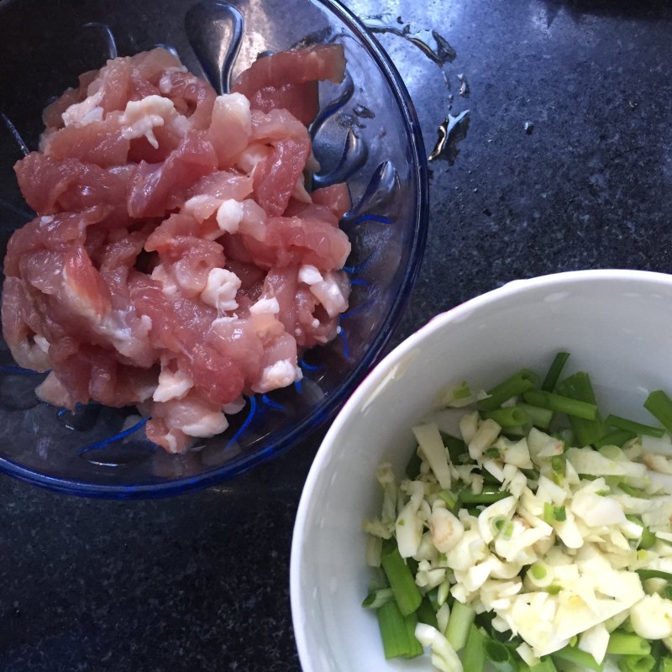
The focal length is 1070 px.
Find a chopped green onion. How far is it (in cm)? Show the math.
Pixel: (400, 578)
Edges: (386, 541), (412, 611)
Apparent span = √((412 - 386)² + (611 - 541)²) = 75 px
True span ≈ 2.4 cm
Distance from the camera = focal length × true span / apparent span = 1070 × 2.4 / 75 = 34.2 cm
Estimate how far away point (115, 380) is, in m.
0.379
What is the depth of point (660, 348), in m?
0.335
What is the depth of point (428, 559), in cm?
34.1
